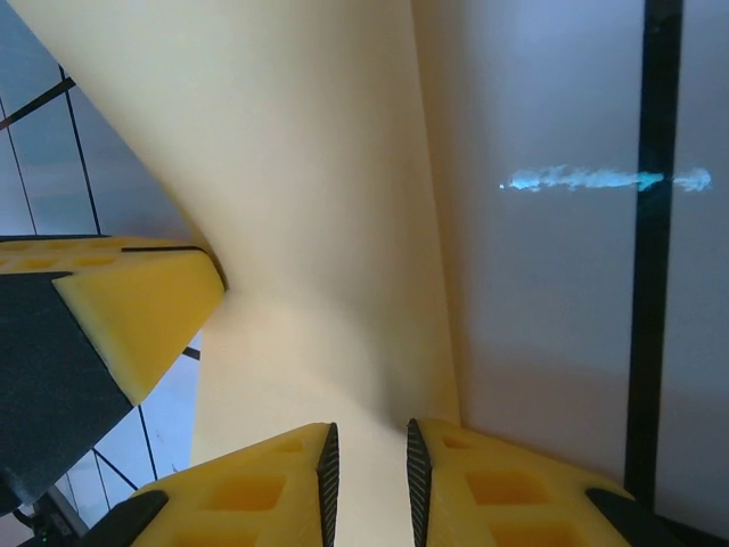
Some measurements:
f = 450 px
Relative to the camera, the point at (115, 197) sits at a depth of 0.17 metres.
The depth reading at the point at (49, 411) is 0.10 metres.
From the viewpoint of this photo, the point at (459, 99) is 0.07 metres away.
